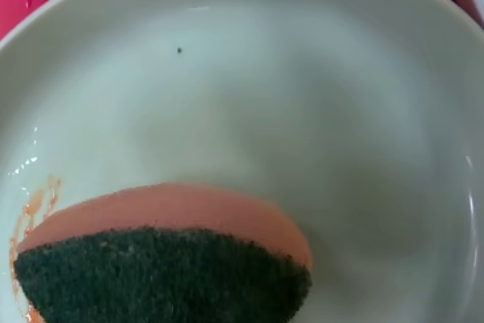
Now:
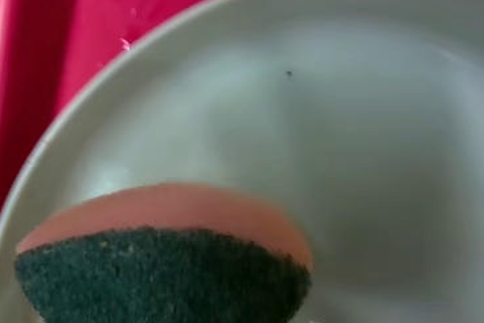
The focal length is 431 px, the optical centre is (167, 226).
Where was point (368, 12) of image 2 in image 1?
out of view
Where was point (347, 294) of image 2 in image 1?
hidden
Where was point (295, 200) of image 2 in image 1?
[204, 172]
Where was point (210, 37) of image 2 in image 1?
[92, 21]
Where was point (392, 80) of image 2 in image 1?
[280, 48]
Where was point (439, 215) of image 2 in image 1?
[349, 177]
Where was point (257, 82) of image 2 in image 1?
[149, 61]
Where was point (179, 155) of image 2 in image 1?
[84, 136]
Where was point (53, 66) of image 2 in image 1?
out of view
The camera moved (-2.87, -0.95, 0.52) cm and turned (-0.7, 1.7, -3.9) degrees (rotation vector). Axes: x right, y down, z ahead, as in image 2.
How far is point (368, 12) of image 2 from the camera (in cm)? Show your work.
Same point in image 1: out of view, so can't triangulate
Depth by eye ~ 10.3 cm
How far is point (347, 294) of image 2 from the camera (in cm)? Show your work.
Same point in image 1: hidden, so can't triangulate
Depth by eye ~ 13.3 cm
